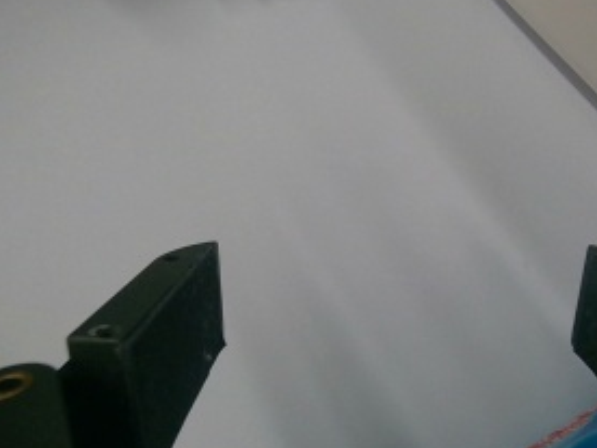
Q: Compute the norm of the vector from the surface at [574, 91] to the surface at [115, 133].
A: Roughly 0.242 m in a straight line.
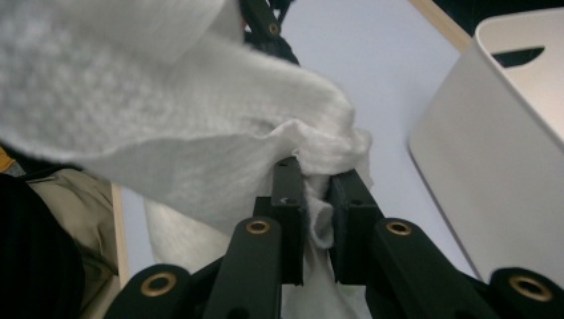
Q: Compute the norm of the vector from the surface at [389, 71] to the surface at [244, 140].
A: Roughly 0.385 m in a straight line.
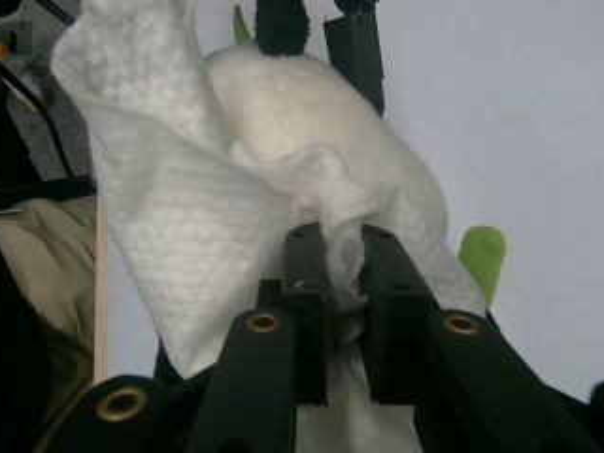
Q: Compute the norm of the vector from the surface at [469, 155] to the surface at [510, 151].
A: Roughly 0.031 m in a straight line.
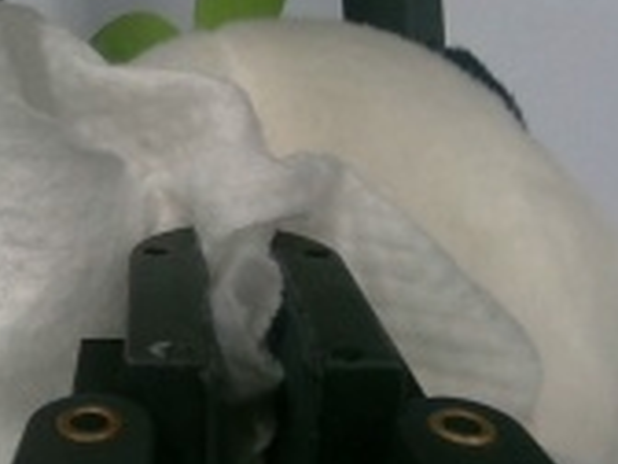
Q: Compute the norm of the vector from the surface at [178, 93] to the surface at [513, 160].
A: Roughly 0.062 m in a straight line.
